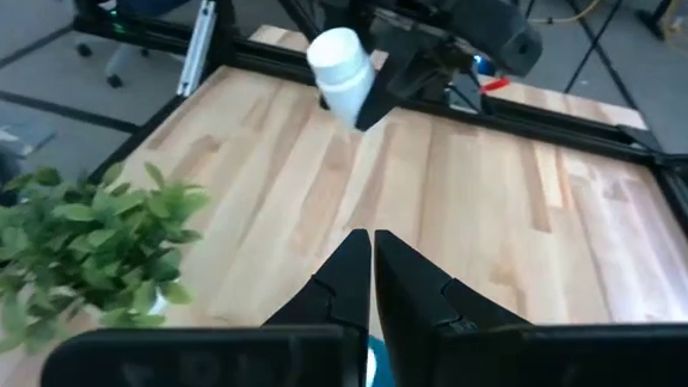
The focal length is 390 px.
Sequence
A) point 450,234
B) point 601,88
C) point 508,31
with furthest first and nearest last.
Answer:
1. point 601,88
2. point 450,234
3. point 508,31

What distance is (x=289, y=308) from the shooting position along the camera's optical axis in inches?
2.56

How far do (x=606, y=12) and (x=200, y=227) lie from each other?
466.6 centimetres

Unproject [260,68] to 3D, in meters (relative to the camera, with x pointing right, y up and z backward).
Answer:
(-0.141, 0.212, -0.655)

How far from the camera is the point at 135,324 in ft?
0.819

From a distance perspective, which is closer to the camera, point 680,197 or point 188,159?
point 188,159

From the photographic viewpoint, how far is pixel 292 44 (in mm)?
727

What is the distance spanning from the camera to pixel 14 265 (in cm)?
23.6

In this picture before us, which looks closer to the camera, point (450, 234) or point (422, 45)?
point (422, 45)

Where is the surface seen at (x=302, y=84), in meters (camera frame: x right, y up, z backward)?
(-0.070, 0.185, -0.652)

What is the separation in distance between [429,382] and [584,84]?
126.29 inches

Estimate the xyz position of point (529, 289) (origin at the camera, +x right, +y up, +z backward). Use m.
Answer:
(0.202, -0.104, -0.423)

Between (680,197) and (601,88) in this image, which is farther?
(601,88)

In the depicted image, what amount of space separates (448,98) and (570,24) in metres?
3.608

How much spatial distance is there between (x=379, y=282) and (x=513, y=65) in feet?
0.602

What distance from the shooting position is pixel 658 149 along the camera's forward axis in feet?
1.997

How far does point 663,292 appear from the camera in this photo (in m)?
0.444

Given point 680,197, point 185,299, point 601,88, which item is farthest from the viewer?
point 601,88

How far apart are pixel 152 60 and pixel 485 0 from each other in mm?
2300

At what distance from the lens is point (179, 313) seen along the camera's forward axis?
35.5cm

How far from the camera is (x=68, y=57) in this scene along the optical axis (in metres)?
2.053

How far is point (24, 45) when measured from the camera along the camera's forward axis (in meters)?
2.080

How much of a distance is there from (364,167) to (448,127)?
0.593ft
